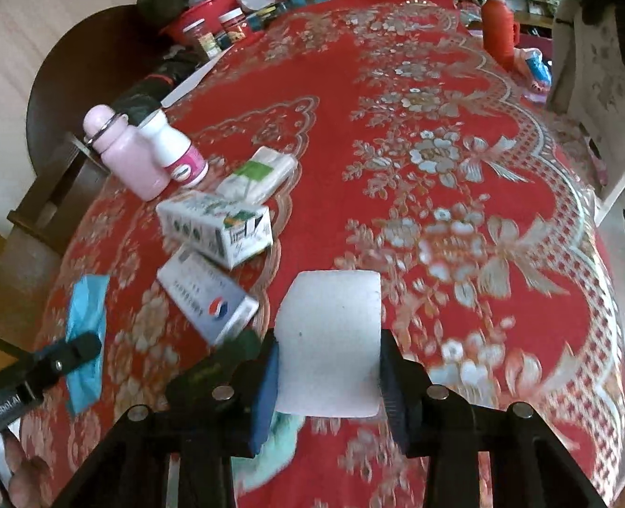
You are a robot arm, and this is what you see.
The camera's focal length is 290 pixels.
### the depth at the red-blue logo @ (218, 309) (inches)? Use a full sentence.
The red-blue logo @ (218, 309) sits 8.1 inches from the camera.

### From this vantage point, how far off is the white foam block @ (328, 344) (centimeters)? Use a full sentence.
The white foam block @ (328, 344) appears at a camera distance of 10.0 centimeters.

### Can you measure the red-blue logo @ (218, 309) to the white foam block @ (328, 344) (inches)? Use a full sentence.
In the real scene, the red-blue logo @ (218, 309) and the white foam block @ (328, 344) are separated by 5.1 inches, point to point.

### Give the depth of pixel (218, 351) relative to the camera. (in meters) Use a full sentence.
Looking through the camera, pixel (218, 351) is about 0.184 meters away.

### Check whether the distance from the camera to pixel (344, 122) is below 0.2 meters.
no

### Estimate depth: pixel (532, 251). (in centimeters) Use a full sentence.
The camera is separated from pixel (532, 251) by 16.2 centimeters.

